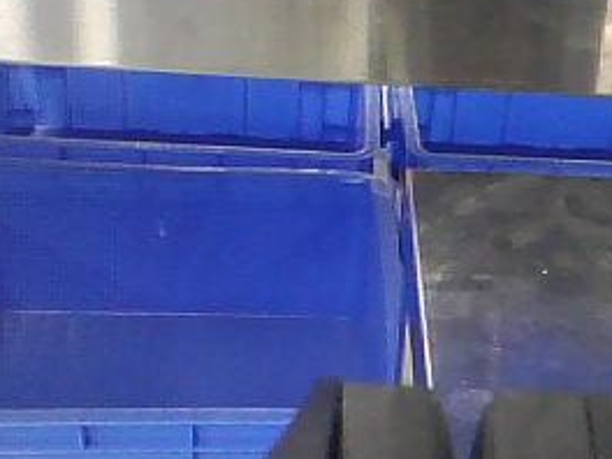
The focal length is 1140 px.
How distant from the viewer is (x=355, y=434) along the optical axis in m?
0.109

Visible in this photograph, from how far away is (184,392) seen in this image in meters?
0.980

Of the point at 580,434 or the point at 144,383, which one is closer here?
the point at 580,434

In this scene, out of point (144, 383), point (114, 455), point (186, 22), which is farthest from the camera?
point (144, 383)

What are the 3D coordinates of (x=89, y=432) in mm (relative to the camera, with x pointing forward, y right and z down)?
(739, -133, 126)

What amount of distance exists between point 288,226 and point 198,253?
0.084m

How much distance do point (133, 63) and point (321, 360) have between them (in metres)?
0.533

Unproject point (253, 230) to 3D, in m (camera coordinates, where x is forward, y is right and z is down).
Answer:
(1.019, -0.045, 0.001)

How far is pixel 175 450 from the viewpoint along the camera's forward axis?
2.466ft

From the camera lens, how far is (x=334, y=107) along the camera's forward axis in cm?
126.1

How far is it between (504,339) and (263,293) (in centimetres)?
62.1

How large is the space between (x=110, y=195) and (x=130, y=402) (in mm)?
175

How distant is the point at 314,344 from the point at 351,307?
0.053m

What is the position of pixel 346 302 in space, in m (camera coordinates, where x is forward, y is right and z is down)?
(1.058, 0.037, 0.067)

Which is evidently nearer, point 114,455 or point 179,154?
point 114,455

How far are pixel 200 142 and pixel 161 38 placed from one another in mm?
779

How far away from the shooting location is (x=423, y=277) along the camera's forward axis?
0.478 metres

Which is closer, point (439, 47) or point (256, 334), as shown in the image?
point (439, 47)

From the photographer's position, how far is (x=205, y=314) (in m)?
1.065

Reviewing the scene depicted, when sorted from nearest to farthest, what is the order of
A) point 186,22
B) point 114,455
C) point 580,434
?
1. point 580,434
2. point 186,22
3. point 114,455

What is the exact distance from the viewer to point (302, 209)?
3.306 ft

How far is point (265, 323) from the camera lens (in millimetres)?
1057

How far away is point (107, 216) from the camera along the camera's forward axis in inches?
39.91
